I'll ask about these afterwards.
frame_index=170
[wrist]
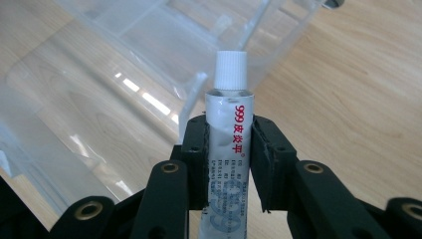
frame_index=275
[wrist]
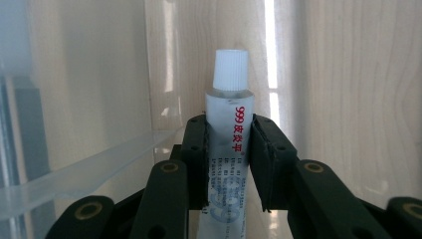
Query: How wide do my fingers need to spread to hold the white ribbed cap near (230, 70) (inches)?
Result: 0.5
